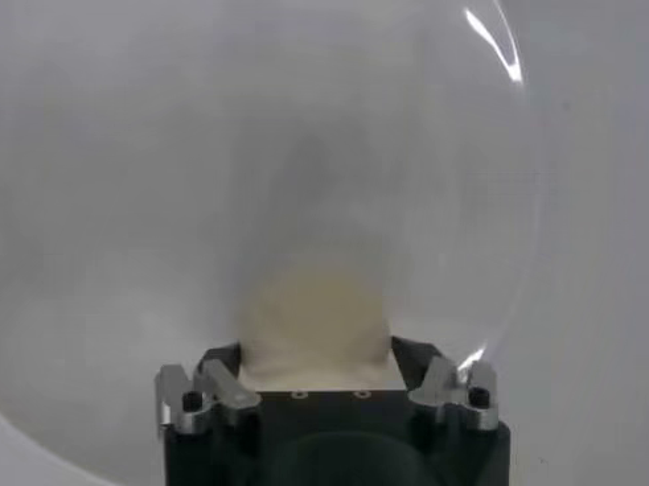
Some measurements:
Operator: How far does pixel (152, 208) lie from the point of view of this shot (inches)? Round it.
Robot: approximately 8in
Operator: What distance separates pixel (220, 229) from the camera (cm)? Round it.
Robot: approximately 22cm
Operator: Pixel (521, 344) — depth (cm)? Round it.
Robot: approximately 30cm
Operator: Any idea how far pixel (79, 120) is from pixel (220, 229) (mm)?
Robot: approximately 81mm
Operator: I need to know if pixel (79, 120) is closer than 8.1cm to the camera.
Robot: no
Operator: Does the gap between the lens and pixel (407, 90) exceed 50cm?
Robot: no
